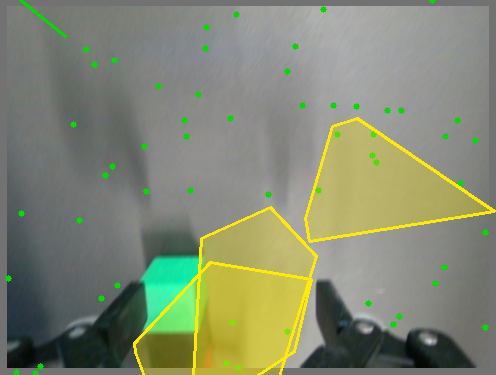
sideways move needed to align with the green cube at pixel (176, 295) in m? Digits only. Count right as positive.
-0.033
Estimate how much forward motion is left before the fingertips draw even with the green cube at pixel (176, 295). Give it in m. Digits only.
0.005
